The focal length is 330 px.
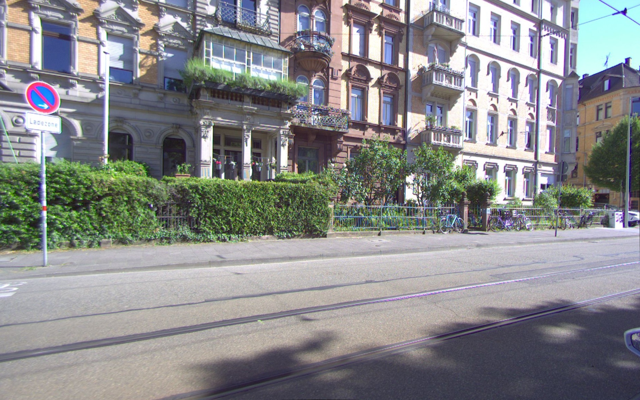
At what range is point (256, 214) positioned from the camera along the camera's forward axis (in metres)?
10.9

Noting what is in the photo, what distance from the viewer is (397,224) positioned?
46.0 ft

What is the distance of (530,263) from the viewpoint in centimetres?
831

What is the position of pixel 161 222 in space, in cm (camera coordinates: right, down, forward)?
(-558, 66, 1138)

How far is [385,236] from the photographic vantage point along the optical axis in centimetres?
1275

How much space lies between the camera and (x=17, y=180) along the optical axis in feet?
26.3

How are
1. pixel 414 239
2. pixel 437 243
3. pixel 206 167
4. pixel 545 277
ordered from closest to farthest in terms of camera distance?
1. pixel 545 277
2. pixel 437 243
3. pixel 414 239
4. pixel 206 167

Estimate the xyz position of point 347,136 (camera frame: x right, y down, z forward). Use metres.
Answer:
(1.48, -3.78, 19.56)

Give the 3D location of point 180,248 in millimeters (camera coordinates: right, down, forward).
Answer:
(-4003, 1254, 9272)

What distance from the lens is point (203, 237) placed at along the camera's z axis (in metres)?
10.1

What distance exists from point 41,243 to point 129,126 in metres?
7.53

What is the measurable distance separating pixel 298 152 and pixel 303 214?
25.9 ft

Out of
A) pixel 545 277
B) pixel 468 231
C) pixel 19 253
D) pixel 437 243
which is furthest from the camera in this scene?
pixel 468 231

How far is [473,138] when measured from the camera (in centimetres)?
2493

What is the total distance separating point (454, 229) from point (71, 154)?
16567 mm

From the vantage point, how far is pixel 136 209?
9329 mm

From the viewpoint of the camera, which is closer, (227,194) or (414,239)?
(227,194)

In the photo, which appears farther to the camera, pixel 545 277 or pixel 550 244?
pixel 550 244

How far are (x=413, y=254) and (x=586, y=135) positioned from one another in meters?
49.9

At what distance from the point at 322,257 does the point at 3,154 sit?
42.2 feet

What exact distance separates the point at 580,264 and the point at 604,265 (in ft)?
1.76

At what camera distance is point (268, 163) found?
16.6 metres

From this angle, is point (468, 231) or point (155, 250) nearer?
point (155, 250)
